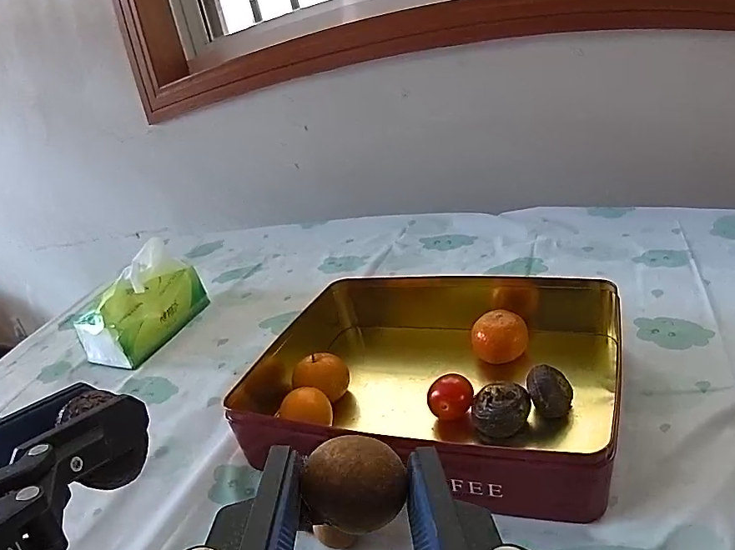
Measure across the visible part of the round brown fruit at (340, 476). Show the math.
Real size ≈ 2.4 cm
Endpoints: (317, 447), (382, 527)
Apparent size = √((382 - 317)² + (527 - 447)²) = 103 px
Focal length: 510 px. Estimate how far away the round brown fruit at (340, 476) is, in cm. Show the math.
Depth = focal length × real size / apparent size = 510 × 2.4 / 103 = 11.9 cm
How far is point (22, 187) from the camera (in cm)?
131.3
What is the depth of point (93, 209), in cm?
119.7
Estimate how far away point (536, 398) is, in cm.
29.7
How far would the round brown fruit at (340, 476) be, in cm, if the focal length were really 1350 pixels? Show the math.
Depth = focal length × real size / apparent size = 1350 × 2.4 / 103 = 31.5 cm
